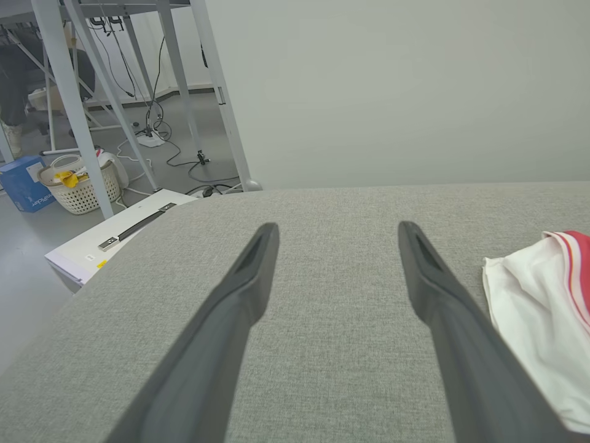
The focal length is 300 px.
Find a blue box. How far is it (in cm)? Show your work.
Pixel: (30, 195)
Endpoints: (15, 160), (37, 210)
Apparent span = sqrt((37 - 15)^2 + (210 - 160)^2) = 55 px
Actual span ≈ 19.6 cm
Distance from the camera = focal length * actual span / apparent span = 300 * 19.6 / 55 = 106.9 cm
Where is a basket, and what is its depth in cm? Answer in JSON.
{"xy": [77, 199], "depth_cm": 99.5}
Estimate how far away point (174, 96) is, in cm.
250.1
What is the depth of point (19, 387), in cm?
19.9
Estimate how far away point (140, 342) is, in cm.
21.7
